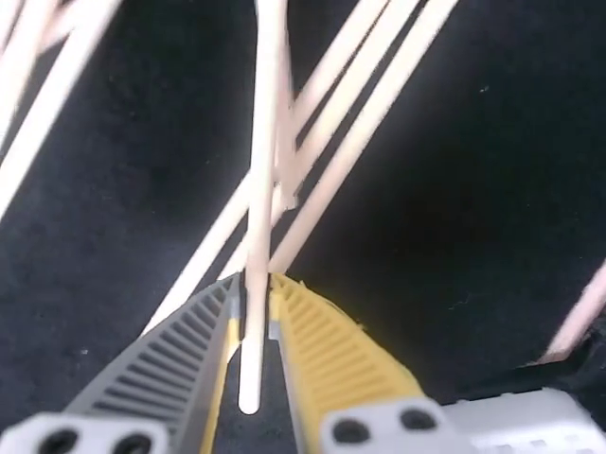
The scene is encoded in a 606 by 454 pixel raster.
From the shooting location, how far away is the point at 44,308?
0.151 m

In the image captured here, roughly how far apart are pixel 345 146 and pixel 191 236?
0.056 metres

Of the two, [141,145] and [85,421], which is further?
[141,145]

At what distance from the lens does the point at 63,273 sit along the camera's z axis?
0.477ft

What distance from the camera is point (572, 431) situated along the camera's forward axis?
0.452 ft

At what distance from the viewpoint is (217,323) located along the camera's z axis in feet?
0.346

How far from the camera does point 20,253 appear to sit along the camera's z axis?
144 mm

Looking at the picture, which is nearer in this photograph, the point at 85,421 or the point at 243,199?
the point at 85,421

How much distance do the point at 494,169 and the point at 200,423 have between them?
0.103 meters

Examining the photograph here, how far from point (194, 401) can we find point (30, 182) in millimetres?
94

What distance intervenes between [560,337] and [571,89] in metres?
0.080

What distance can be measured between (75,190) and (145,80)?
0.042 metres

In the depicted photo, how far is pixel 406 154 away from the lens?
12.5 centimetres

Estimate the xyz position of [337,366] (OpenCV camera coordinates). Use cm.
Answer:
(1.0, 3.1, 9.3)

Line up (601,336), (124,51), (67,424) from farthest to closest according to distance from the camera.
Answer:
1. (601,336)
2. (124,51)
3. (67,424)

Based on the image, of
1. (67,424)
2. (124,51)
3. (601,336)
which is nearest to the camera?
(67,424)

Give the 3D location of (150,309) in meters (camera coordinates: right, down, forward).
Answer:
(-0.049, 0.030, 0.148)

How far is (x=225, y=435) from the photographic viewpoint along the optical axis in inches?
6.49

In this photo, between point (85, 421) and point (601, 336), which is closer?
point (85, 421)

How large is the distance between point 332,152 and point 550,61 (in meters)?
0.062

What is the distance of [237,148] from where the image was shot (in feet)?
0.419

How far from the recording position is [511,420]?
14.4cm

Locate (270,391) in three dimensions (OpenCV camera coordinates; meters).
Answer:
(-0.008, 0.062, 0.157)
